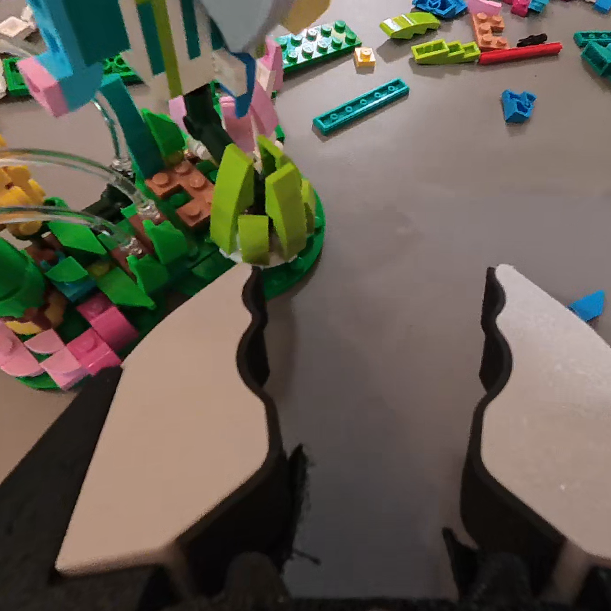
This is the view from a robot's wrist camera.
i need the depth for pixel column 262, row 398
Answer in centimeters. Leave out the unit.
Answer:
8.6
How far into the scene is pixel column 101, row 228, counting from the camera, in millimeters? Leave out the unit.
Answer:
136
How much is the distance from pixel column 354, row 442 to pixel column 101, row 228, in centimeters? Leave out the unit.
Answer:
9.3
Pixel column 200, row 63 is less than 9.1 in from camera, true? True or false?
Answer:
true
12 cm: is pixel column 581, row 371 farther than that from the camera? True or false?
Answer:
false
